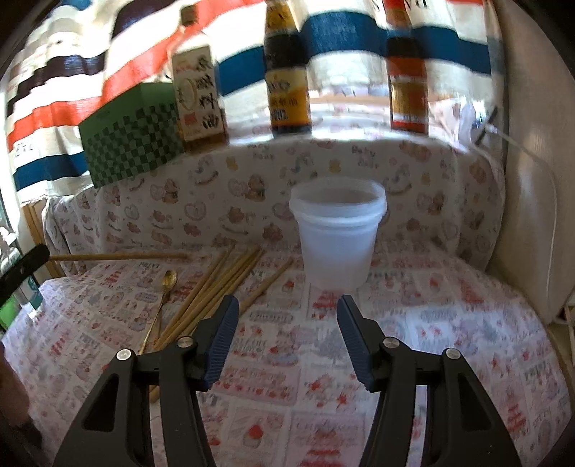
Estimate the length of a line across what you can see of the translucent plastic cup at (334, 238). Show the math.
Real size ≈ 12.9 cm
Endpoints: (329, 290), (341, 177)
Size in pixels = √((341 − 329)² + (290 − 177)²) = 114 px
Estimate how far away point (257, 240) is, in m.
0.329
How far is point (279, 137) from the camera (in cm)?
27.3
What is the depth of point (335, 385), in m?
0.142
